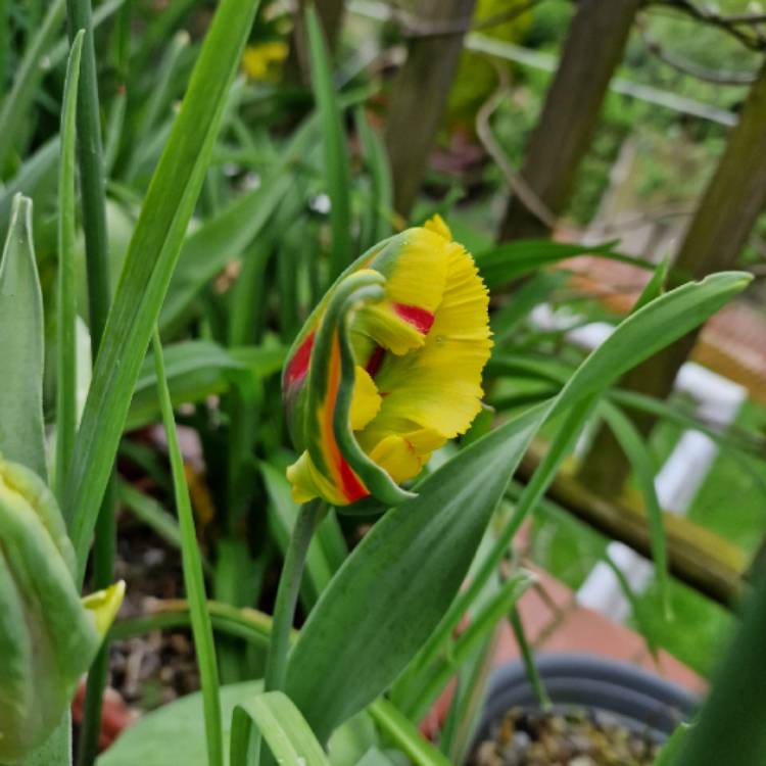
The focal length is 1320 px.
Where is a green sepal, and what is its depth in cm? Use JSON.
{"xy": [319, 380], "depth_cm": 30.3}
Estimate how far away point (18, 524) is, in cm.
28.3
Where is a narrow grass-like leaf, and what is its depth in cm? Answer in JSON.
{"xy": [67, 275], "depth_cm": 38.0}
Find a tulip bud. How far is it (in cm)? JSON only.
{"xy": [386, 368], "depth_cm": 33.1}
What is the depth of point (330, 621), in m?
0.394
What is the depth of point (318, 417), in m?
0.310
